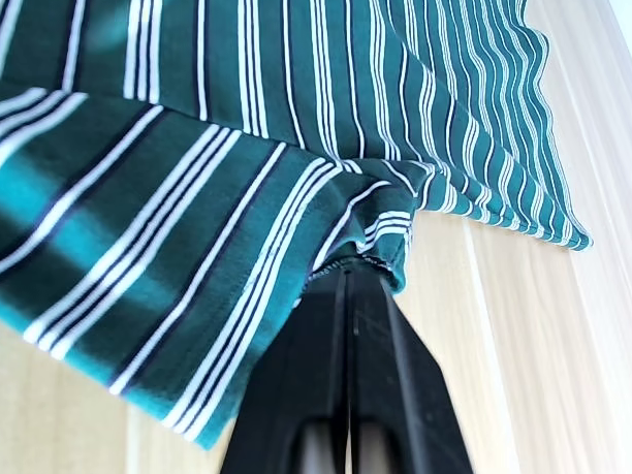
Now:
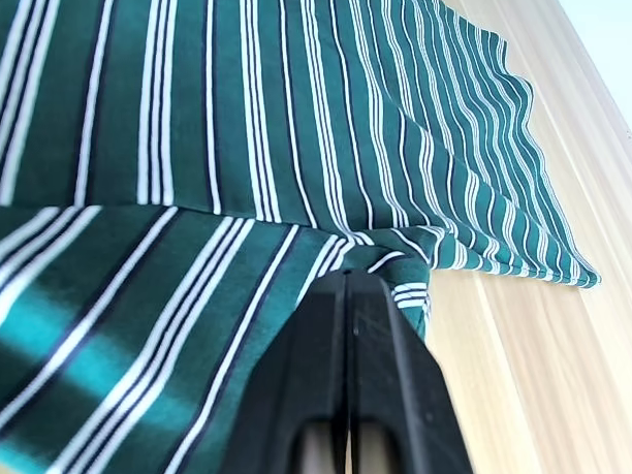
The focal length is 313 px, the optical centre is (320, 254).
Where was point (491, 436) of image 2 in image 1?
[460, 366]
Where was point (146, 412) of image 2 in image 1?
[128, 289]
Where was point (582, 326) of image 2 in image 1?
[568, 285]
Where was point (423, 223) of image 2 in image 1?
[415, 159]
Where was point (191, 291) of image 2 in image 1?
[175, 190]
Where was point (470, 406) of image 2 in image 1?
[443, 337]
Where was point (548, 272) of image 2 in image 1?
[540, 228]
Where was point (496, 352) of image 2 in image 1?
[475, 294]
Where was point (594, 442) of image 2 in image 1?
[564, 390]
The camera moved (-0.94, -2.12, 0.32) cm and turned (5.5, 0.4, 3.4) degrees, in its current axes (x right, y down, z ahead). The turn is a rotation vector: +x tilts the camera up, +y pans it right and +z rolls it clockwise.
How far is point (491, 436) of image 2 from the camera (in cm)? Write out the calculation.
In image 1: (460, 366)
Lens distortion: small
With the camera's turn undone = (460, 366) rotated by (-5.5, -0.4, -3.4) degrees = (470, 392)
Shift in y = 392 - 436 = -44 px
Pixels from centre = 392 - 254 = 138 px
Depth = (focal length · move down - pixels from centre · move ahead) / shift = (313 · (-2.12) - 138 · 0.32) / (-44) = (-663.56 - 44.16) / (-44) = -707.72 / (-44) = 16.1 cm
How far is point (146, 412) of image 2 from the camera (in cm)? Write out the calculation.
In image 1: (128, 289)
Lens distortion: small
With the camera's turn undone = (128, 289) rotated by (-5.5, -0.4, -3.4) degrees = (125, 332)
Shift in y = 332 - 412 = -80 px
Pixels from centre = 332 - 254 = 78 px
Depth = (focal length · move down - pixels from centre · move ahead) / shift = (313 · (-2.12) - 78 · 0.32) / (-80) = (-663.56 - 24.96) / (-80) = -688.52 / (-80) = 8.6 cm
